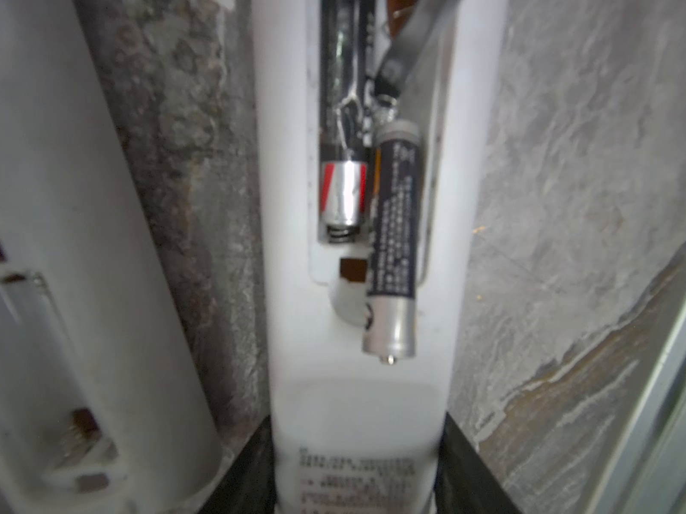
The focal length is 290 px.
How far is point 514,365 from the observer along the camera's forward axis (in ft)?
0.311

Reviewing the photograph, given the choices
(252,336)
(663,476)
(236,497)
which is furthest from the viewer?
(663,476)

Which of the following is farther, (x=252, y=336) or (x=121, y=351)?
(x=252, y=336)

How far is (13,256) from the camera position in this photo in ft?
0.192

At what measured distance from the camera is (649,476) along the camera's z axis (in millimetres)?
113

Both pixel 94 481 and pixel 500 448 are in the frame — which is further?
pixel 500 448

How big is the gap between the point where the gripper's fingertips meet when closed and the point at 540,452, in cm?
7.6

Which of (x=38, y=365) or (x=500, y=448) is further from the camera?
(x=500, y=448)

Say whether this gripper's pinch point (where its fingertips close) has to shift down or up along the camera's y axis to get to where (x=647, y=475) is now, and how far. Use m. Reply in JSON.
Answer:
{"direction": "down", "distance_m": 0.031}

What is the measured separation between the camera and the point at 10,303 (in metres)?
0.068

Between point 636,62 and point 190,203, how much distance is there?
0.120 meters

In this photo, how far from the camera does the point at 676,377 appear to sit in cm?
10.0

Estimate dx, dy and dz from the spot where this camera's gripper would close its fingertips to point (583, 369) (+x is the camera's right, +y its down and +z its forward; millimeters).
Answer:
(81, -17, 4)

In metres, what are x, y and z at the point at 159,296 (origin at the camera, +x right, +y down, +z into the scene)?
(-0.046, 0.009, 0.074)

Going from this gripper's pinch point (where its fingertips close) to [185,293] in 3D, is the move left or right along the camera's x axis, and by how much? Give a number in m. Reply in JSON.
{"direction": "left", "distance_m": 0.047}

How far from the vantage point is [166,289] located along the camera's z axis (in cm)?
7.6

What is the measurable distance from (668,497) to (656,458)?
2.5cm

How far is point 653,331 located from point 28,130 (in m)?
0.173

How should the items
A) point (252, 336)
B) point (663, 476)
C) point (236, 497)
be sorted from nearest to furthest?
1. point (236, 497)
2. point (252, 336)
3. point (663, 476)

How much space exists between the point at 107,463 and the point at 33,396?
0.023 metres

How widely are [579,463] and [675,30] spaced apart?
0.443ft

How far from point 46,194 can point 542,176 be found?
0.114 metres

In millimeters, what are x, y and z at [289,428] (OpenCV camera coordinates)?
(-14, 42, 75)

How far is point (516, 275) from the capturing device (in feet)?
0.283

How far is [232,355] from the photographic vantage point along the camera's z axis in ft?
0.290

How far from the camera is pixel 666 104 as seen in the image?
0.076m

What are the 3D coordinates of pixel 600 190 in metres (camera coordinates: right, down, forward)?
(0.074, -0.018, 0.081)
